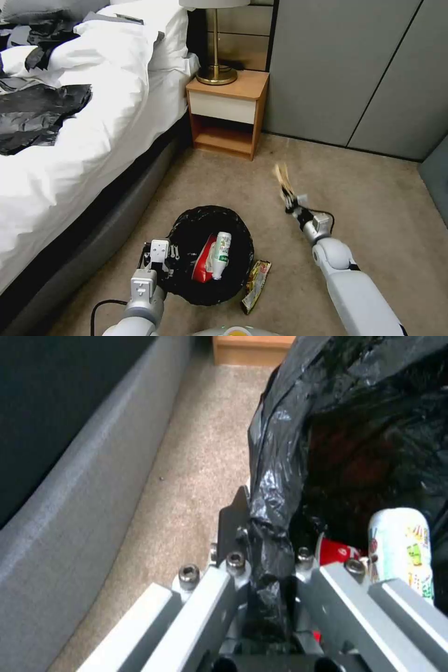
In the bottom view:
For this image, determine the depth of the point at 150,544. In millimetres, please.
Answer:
475 mm
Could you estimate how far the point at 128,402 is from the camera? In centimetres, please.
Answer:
44.3 cm
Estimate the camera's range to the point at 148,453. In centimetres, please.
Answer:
54.9 cm
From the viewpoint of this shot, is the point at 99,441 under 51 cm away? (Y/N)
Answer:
Y
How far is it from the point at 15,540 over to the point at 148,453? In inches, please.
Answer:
12.0 in
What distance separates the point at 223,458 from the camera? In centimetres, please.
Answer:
58.1 cm
